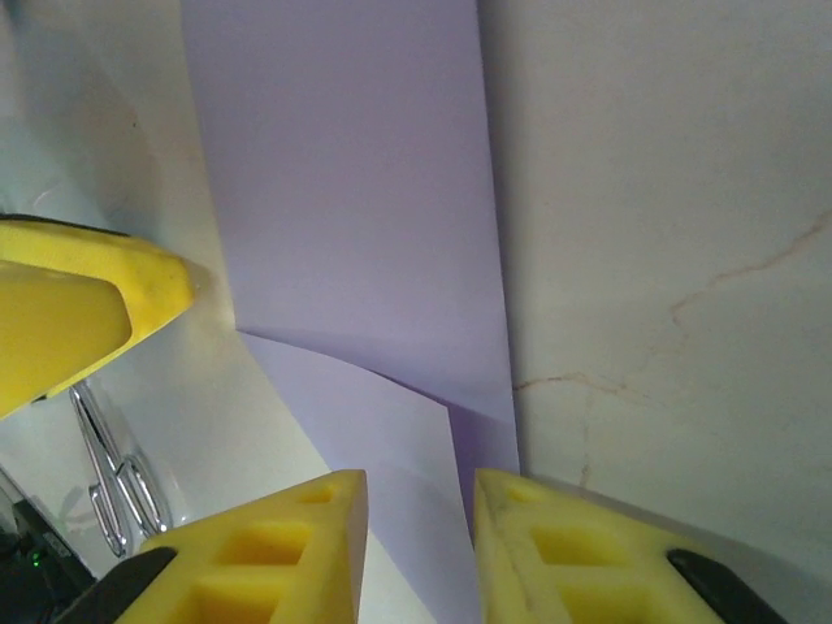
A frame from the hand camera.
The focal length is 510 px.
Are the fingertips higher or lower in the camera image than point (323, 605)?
Higher.
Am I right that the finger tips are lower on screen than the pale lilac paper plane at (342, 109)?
Yes.
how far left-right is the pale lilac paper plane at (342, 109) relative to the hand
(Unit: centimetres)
Left by 1.8 cm.
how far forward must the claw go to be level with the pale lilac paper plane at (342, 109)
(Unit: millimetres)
About 54 mm.
